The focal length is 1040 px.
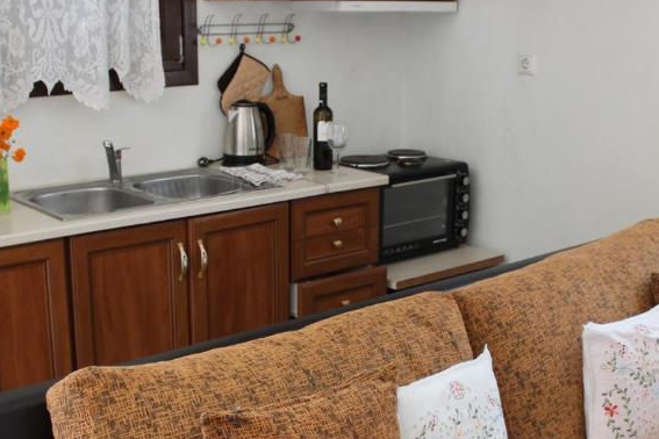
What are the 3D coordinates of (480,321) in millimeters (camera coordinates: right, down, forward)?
(349, 235, 2400)

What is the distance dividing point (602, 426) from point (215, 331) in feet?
4.98

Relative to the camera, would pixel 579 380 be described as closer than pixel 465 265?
Yes

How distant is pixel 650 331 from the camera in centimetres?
260

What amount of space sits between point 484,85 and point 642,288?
166cm

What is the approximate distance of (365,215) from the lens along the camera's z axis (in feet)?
12.9

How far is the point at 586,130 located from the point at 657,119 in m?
0.30

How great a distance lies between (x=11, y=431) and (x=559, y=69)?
277cm

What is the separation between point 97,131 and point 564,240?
72.3 inches

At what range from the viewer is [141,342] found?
338 cm

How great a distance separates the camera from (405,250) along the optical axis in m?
4.18

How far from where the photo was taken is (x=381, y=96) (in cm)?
456

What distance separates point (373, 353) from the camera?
2103mm

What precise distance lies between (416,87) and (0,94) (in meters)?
1.86

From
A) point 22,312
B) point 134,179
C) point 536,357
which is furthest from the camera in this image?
point 134,179

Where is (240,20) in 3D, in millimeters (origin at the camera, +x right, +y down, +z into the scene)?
(-345, -767, 4058)

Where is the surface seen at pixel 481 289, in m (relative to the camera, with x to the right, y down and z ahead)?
(0.36, 0.17, 2.46)

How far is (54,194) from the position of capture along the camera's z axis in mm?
3582

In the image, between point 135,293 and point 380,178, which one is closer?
point 135,293

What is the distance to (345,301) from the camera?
3918 mm

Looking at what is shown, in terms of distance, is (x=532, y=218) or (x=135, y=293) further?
(x=532, y=218)

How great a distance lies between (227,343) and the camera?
7.22 feet

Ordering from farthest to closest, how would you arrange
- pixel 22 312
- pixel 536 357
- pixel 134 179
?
pixel 134 179, pixel 22 312, pixel 536 357
